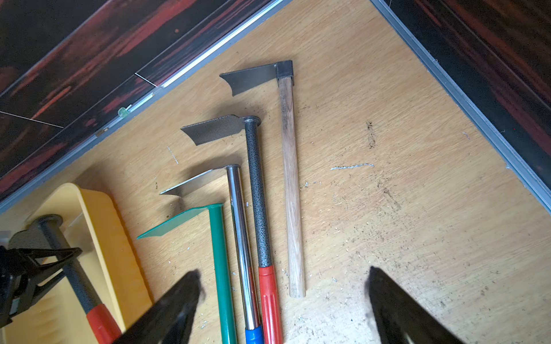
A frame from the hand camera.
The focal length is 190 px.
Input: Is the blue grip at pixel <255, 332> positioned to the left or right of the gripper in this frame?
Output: Left.
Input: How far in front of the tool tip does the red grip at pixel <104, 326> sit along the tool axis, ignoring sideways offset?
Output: Approx. 9.9 centimeters.
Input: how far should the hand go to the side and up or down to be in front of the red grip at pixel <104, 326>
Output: 26.8 centimeters left, then 24.2 centimeters down.
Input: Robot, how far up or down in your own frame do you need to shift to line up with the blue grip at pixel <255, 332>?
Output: 24.0 centimeters down.
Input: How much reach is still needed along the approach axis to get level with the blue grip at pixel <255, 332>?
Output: Approx. 9.2 centimeters.
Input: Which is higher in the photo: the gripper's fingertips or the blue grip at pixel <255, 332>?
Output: The gripper's fingertips.
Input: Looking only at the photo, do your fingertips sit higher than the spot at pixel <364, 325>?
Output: Yes.
